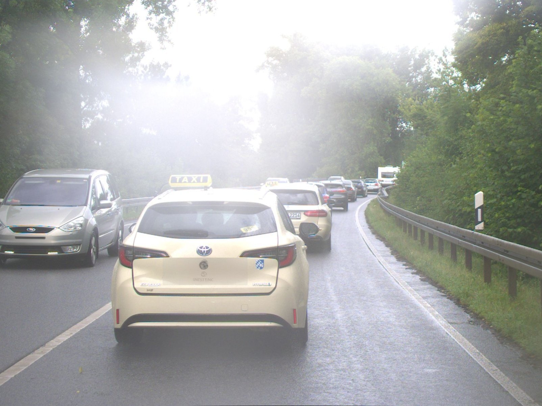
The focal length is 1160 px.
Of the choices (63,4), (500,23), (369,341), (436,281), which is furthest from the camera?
(63,4)

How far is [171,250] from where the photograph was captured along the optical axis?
954 centimetres

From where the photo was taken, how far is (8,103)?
1353 inches

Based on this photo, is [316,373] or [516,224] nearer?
[316,373]

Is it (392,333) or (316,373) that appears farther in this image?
(392,333)

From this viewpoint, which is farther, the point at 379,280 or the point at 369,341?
the point at 379,280

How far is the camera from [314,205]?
24206 millimetres

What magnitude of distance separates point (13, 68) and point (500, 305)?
21699 mm

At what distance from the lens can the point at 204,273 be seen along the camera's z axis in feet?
31.2

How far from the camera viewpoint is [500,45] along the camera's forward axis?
28.5m

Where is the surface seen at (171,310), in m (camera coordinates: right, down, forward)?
(-0.81, 0.87, 9.48)

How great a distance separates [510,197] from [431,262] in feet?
7.80

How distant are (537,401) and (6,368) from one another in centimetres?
426

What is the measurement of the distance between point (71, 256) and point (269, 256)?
11.5m

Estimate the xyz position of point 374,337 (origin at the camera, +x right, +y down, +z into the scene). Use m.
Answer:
(1.01, 1.32, 11.41)

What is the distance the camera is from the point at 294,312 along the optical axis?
9526mm

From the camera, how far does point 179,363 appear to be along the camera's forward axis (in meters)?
9.66

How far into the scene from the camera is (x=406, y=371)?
946cm

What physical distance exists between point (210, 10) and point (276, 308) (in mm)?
63465

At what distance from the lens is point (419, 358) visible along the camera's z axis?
398 inches

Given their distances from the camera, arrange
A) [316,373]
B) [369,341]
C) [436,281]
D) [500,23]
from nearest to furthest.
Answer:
1. [316,373]
2. [369,341]
3. [436,281]
4. [500,23]

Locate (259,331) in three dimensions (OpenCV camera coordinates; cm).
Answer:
(-9, 104, 945)

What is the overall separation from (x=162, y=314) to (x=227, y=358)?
0.75 meters
